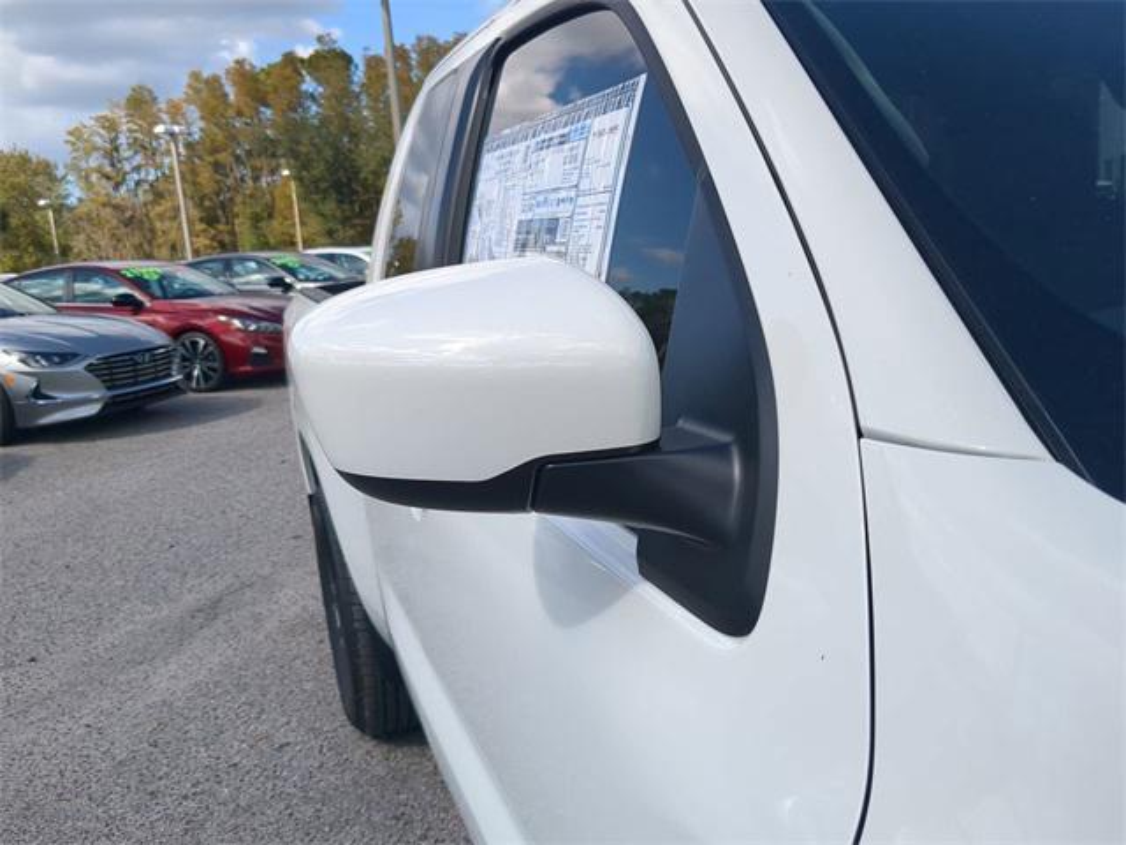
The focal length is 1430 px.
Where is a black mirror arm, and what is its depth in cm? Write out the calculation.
Position in the image: (602, 488)
Opposite edges: (356, 488), (743, 484)
Span in pixels = sqrt((743 - 356)^2 + (488 - 484)^2) = 387 px
Real span: about 29.4 cm
Depth = focal length * real span / span in pixels = 1430 * 29.4 / 387 = 108.6 cm
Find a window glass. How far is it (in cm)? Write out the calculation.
Position in the image: (590, 166)
Opposite edges: (548, 32), (660, 356)
Span in pixels = sqrt((660 - 548)^2 + (356 - 32)^2) = 343 px
Real span: about 33.3 cm
Depth = focal length * real span / span in pixels = 1430 * 33.3 / 343 = 138.8 cm
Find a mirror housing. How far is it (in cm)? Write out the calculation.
Position in the image: (535, 419)
Opposite edges: (310, 314), (771, 532)
Span in pixels = sqrt((771 - 310)^2 + (532 - 314)^2) = 510 px
Real span: about 38.2 cm
Depth = focal length * real span / span in pixels = 1430 * 38.2 / 510 = 107.1 cm
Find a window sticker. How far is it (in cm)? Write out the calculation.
Position in the image: (556, 182)
Opposite edges: (468, 261), (644, 74)
Span in pixels = sqrt((644 - 468)^2 + (261 - 74)^2) = 257 px
Real span: about 26.1 cm
Depth = focal length * real span / span in pixels = 1430 * 26.1 / 257 = 145.2 cm
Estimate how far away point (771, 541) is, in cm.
104.9
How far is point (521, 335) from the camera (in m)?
1.040
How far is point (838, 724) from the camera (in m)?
0.993
